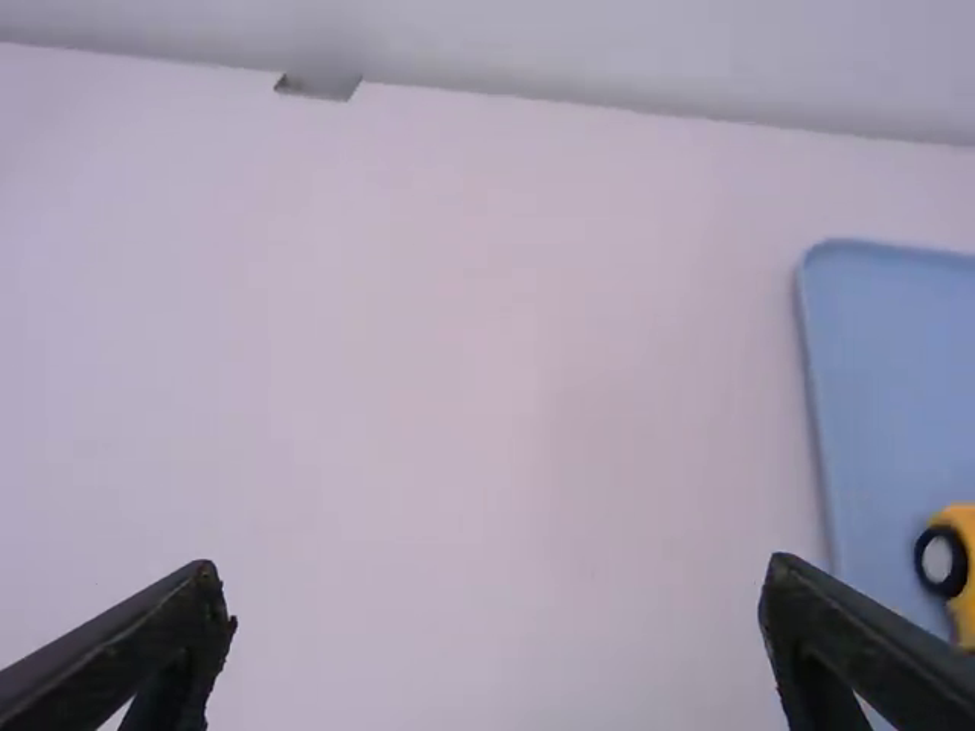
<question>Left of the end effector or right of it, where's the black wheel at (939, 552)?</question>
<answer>Right, no doubt.</answer>
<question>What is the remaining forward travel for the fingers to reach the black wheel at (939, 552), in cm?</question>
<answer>That'd be 11.7 centimetres.</answer>
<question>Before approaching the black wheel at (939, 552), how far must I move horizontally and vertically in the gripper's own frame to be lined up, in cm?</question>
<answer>Go 18.3 centimetres to the right and 9.9 centimetres down.</answer>
